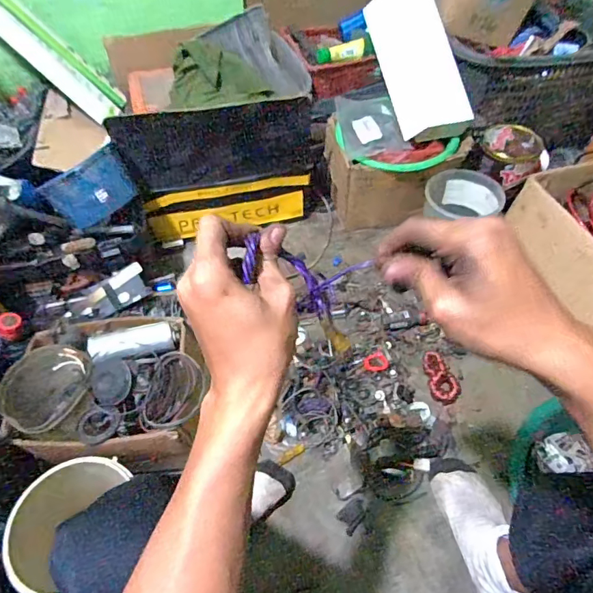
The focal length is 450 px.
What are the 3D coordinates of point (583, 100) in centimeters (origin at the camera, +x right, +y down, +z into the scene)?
(73.9, -49.9, 122.1)

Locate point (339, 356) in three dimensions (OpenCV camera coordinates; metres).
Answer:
(0.084, 0.122, 0.884)

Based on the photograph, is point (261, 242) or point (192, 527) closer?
point (192, 527)

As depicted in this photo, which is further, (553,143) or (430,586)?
(553,143)

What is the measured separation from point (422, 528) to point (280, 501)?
240mm

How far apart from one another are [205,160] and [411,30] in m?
0.55

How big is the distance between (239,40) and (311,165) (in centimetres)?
30.7

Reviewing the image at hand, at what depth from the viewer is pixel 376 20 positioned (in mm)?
1089

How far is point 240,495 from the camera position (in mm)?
270

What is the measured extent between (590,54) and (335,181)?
0.69 meters

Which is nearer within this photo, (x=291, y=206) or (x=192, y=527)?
(x=192, y=527)

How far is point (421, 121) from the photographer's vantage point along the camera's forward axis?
41.12 inches

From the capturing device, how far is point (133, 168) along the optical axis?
0.97m

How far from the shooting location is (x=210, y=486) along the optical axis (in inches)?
10.38

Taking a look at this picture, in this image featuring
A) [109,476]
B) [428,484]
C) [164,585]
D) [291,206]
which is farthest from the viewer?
[291,206]

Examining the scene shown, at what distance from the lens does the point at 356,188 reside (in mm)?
1077

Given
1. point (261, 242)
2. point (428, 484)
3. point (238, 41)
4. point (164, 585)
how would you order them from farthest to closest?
1. point (238, 41)
2. point (428, 484)
3. point (261, 242)
4. point (164, 585)

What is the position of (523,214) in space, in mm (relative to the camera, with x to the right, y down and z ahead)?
(486, -170, 991)

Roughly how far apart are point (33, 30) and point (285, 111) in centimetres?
53.8

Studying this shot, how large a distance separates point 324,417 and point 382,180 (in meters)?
0.55

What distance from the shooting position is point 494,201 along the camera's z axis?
104.5 cm

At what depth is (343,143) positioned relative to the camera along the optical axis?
3.482 ft

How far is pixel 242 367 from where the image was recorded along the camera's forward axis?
28.1 cm
